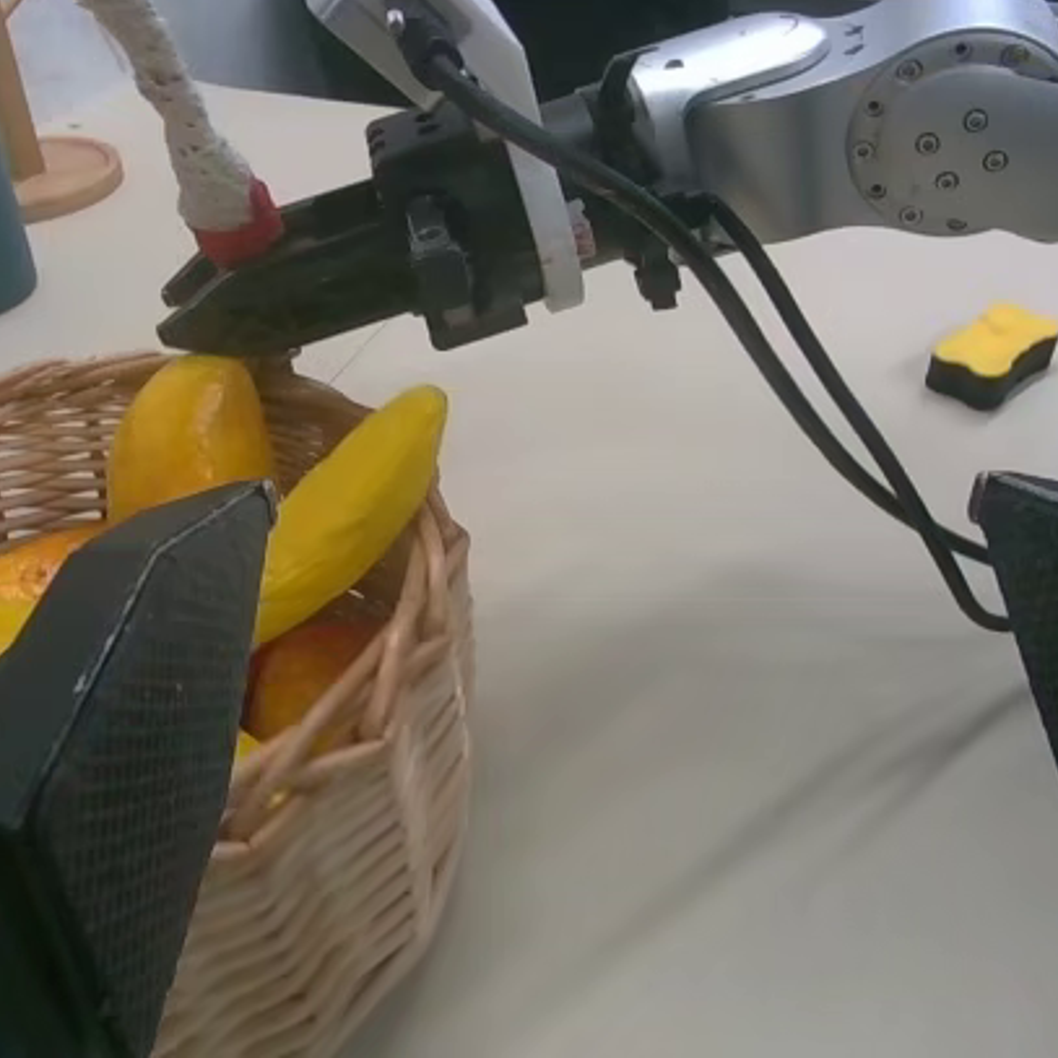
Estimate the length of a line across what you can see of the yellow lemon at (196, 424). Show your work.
True size: about 4.2 cm
Edge pixels: (111, 450), (261, 406)
Apparent size = sqrt((261 - 111)^2 + (450 - 406)^2) = 156 px
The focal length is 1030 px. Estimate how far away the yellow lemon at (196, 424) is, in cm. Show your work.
Depth = focal length * true size / apparent size = 1030 * 4.2 / 156 = 27.7 cm
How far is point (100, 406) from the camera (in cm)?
33.3
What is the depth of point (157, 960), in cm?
7.1
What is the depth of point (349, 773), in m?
0.193
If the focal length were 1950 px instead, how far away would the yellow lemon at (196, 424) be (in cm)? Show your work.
Depth = focal length * true size / apparent size = 1950 * 4.2 / 156 = 52.5 cm
